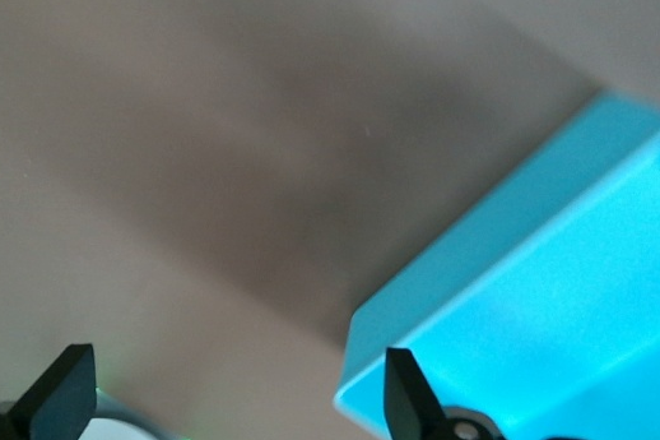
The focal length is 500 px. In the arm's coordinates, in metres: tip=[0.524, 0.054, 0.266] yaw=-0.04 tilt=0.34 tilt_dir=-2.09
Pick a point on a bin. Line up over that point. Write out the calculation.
Bin: at (540, 320)
Where the gripper would land: (313, 121)
Error right in the picture ≈ 0.217 m
Error up in the picture ≈ -0.184 m
Picture right, in the arm's axes = (cos(yaw), sin(yaw)) = (cos(-0.04), sin(-0.04)) = (0.999, -0.040)
Picture up, in the arm's axes = (-sin(yaw), cos(yaw)) = (0.040, 0.999)
Move = error right × picture right + error up × picture up = 0.217 × (0.999, -0.040) + (-0.184) × (0.040, 0.999) = (0.209, -0.192) m
Target = tip + move = (0.524, 0.054) + (0.209, -0.192) = (0.733, -0.138) m
Length of the move = √(0.209² + (-0.192)²) = 0.284 m
Lined up to begin with (within 0.02 m)? 0.284 ≥ 0.02, so no
